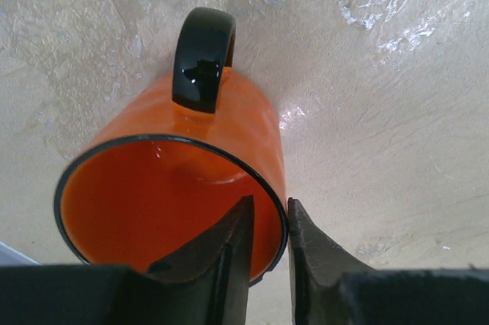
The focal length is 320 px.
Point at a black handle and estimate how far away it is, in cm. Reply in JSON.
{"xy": [205, 45], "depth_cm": 9.8}
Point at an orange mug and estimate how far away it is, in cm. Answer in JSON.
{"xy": [184, 156], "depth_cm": 19.6}
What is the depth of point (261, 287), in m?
0.287
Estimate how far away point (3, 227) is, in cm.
23.4
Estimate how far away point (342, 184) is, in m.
0.222
